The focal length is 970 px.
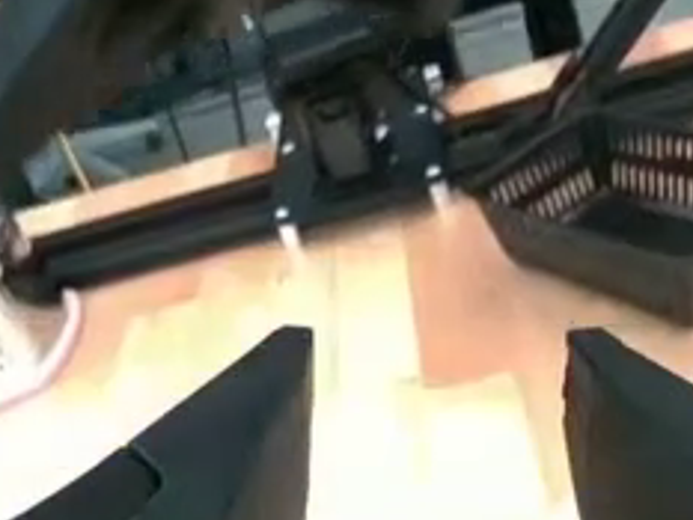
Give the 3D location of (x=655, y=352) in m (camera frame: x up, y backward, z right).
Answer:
(-0.045, -0.473, 0.151)

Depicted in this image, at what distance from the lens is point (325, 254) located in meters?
0.652

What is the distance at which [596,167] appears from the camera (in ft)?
1.977

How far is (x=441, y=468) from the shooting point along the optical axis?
1.483 feet

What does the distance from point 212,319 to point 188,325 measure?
0.016 metres

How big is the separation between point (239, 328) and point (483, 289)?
0.154 m

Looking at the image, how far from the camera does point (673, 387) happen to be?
8.9cm

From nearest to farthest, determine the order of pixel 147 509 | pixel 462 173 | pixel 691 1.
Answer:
pixel 147 509 < pixel 462 173 < pixel 691 1

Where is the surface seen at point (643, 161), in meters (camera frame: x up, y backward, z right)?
(0.059, -0.577, 0.179)

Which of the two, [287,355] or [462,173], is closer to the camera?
[287,355]

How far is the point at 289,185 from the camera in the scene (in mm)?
688

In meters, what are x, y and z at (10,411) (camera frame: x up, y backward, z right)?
(-0.094, -0.602, -0.209)

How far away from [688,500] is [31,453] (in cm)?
53.4

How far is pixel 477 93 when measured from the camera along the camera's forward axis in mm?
788

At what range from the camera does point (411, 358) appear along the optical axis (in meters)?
0.529

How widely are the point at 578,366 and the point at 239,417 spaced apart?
1.50 inches

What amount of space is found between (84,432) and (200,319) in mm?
107

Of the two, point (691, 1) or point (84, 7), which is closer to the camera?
point (84, 7)

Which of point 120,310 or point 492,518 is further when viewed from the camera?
point 120,310

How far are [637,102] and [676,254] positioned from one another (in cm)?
18.5

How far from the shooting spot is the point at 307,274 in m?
0.636

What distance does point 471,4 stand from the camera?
0.925m

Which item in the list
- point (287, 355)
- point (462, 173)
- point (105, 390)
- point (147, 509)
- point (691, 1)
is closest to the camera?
point (147, 509)
